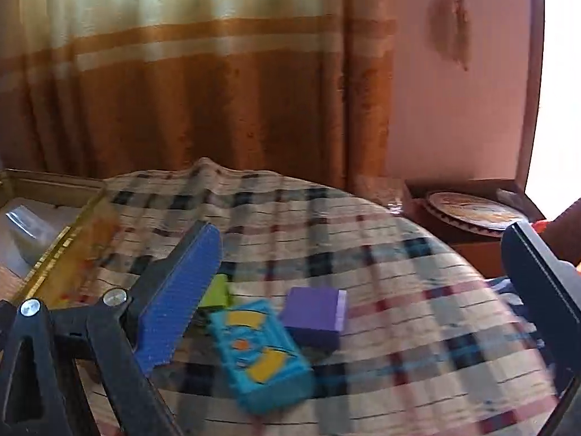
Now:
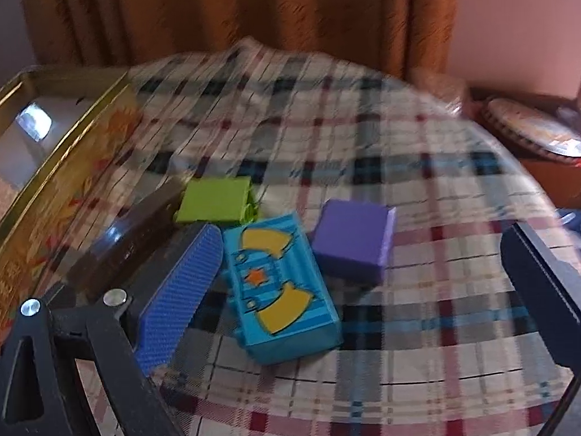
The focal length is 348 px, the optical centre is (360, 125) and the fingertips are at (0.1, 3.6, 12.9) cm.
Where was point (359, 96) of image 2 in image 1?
[307, 205]
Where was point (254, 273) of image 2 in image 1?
[240, 342]
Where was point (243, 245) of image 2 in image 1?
[228, 323]
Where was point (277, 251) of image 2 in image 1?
[256, 325]
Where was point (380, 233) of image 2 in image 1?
[335, 309]
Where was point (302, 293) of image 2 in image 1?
[280, 353]
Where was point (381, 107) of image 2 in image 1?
[327, 213]
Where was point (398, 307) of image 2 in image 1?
[357, 362]
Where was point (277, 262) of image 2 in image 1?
[257, 333]
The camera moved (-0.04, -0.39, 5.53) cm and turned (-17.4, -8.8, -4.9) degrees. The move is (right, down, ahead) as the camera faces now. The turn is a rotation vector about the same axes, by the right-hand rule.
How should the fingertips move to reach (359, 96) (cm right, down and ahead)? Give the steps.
In image 1: (307, 205)
Lens distortion: small
With the camera's turn undone = (307, 205) rotated by (17.4, 8.8, 4.9) degrees = (360, 95)
Shift in x = 360 − 359 = 1 px, too small to triangulate
Depth by eye ≈ 30.0 cm
Right of the camera = (x − centre x) × depth / focal length = (359 − 360) × 30.0 / 348 = -0.1 cm
Down from the camera = (y − centre y) × depth / focal length = (96 − 125) × 30.0 / 348 = -2.5 cm
Offset = (right, down, depth) − fingertips = (-0.1, -2.5, 30.0) − (0.1, 3.6, 12.9) = (-0.2, -6.1, 17.1) cm
Would the fingertips close on that exact spot? no
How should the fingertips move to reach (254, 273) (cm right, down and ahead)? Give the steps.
In image 1: (240, 342)
Lens distortion: too large to triangulate
Depth by eye ≈ 13.9 cm
Right of the camera ≈ -4.7 cm
Down from the camera ≈ 6.6 cm
Offset = (right, down, depth) − fingertips = (-4.7, 6.6, 13.9) − (0.1, 3.6, 12.9) = (-4.8, 3.0, 1.0) cm
Would the fingertips close on that exact spot? no
